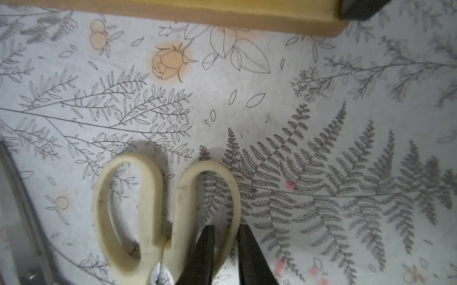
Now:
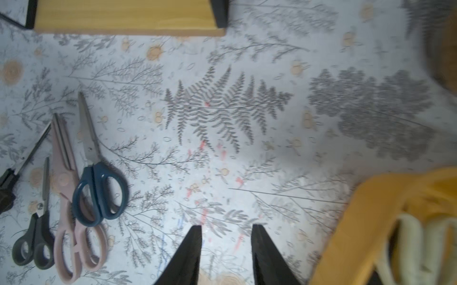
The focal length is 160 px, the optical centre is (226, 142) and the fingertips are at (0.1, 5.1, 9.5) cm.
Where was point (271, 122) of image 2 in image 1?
[426, 229]
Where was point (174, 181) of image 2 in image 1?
out of view
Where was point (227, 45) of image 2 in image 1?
[341, 59]
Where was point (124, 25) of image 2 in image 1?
out of view
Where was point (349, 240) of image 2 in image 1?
out of view
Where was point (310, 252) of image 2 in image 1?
out of view
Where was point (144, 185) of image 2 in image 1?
out of view
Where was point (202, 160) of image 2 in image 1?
out of view
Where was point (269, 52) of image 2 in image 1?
[432, 81]
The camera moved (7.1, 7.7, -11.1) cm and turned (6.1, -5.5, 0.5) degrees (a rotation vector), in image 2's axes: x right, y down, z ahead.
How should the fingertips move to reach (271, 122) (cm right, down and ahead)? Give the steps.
In image 1: (426, 229)
Lens distortion: small
With the camera's turn undone = (426, 229) rotated by (-6.1, 5.5, -0.5) degrees = (490, 266)
Parallax in x = 490 - 271 = 219 px
Pixels from centre = 490 - 226 = 264 px
Depth = (focal length * move right - pixels from centre * move ahead) / parallax = (160 * 7.1 - 264 * (-11.1)) / 219 = (1136 - (-2930.4)) / 219 = 4066.4 / 219 = 18.6 cm
Right of the camera = (x - centre x) * depth / focal length = (271 - 226) * 18.6 / 160 = 5.2 cm
Down from the camera = (y - centre y) * depth / focal length = (122 - 142) * 18.6 / 160 = -2.3 cm
Offset = (right, down, depth) - fingertips = (5.2, -2.3, 18.6) - (0.1, 5.1, 9.5) = (5.1, -7.4, 9.1) cm
Between the fingers? no
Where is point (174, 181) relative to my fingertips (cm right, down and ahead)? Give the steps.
In image 1: out of view, so can't triangulate
Depth by eye: about 19.9 cm
Right of the camera: about -6.5 cm
Down from the camera: about 4.5 cm
Offset = (right, down, depth) - fingertips = (-6.5, 4.5, 19.9) - (0.1, 5.1, 9.5) = (-6.6, -0.6, 10.4) cm
Between the fingers? no
